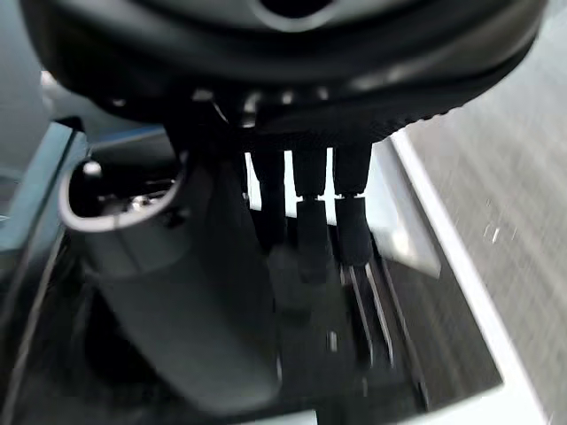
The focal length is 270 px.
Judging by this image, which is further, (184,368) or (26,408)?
(26,408)

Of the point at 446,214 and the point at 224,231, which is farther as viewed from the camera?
the point at 446,214

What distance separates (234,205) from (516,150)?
0.703m

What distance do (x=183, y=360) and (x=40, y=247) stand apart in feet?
0.400

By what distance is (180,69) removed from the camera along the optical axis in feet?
0.139

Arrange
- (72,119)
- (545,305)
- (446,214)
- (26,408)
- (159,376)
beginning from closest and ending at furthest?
(72,119) → (26,408) → (159,376) → (545,305) → (446,214)

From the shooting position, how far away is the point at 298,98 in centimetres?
5.1

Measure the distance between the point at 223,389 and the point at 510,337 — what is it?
586 mm

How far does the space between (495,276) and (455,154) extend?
0.968 feet

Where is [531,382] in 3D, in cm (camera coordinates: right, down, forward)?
(40.2, 27.4, 42.7)

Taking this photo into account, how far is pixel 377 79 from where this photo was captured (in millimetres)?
48

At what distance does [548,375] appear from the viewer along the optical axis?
0.415 meters

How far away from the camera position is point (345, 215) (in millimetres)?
129

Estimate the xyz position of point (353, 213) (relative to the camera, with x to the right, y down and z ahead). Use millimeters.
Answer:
(32, -1, 129)

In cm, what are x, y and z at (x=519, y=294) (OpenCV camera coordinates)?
(41.8, 14.0, 47.6)

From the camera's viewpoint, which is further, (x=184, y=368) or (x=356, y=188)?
(x=356, y=188)

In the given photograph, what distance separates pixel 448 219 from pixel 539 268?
0.588 feet

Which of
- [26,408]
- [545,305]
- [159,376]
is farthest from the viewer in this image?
[545,305]

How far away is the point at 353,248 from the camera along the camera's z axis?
0.129 meters

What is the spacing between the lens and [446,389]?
25.4cm

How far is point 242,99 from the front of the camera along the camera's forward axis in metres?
0.050

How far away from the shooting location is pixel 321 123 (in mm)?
61

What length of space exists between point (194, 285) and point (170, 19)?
4.5cm
